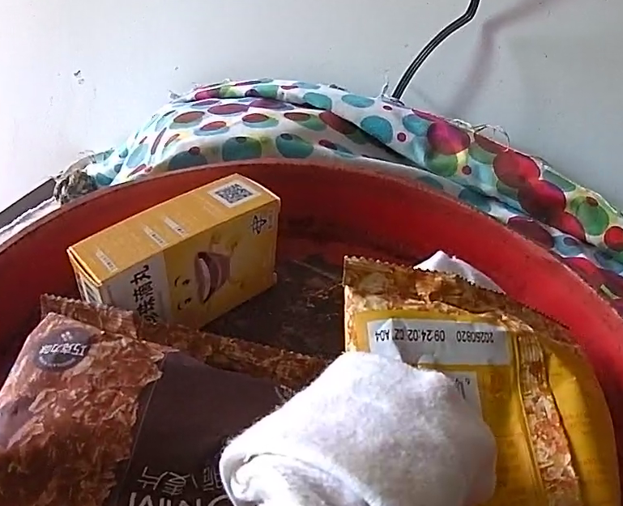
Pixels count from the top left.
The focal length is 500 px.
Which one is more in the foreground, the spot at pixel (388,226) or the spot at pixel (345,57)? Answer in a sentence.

The spot at pixel (388,226) is the nearer one.

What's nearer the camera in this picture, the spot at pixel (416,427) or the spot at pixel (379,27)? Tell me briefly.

The spot at pixel (416,427), by the look of it.

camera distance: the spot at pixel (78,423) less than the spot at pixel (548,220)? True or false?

true

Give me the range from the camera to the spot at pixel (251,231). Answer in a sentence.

I'd estimate 208 mm.

